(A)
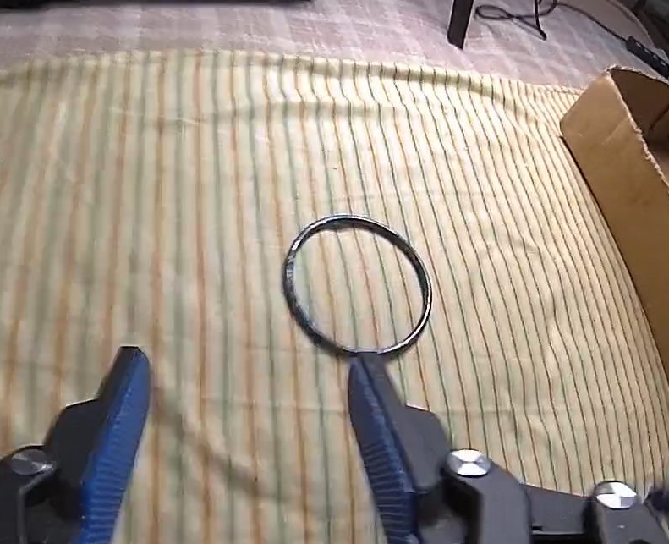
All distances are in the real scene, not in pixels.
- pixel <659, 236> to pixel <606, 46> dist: 0.338m
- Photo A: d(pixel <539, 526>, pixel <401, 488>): 0.024m
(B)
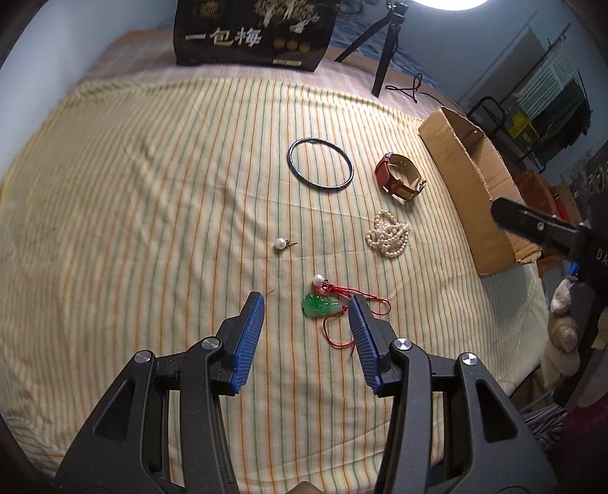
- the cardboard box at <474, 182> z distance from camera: 0.233m
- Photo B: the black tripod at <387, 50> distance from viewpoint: 0.295m
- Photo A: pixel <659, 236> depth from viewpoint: 0.274m
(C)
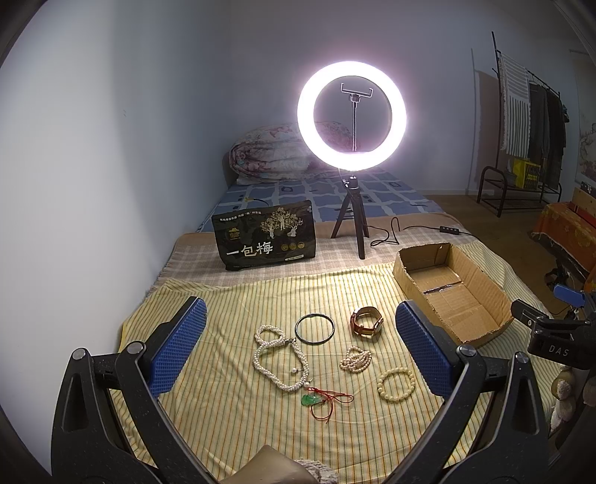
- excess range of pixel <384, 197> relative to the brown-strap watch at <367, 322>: 0.613m
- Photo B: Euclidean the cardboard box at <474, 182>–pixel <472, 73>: 2.179m
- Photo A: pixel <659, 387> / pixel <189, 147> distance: 0.305m
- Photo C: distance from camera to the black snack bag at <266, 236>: 0.543m
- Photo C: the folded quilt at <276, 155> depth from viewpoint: 1.229m
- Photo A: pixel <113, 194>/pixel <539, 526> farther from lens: pixel <113, 194>
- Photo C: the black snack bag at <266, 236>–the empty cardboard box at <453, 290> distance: 0.451m
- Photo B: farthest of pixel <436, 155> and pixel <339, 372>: pixel <436, 155>
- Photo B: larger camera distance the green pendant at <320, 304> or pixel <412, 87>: pixel <412, 87>
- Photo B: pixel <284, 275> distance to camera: 0.172m
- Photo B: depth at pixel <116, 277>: 0.127m
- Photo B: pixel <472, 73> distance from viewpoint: 1.270m
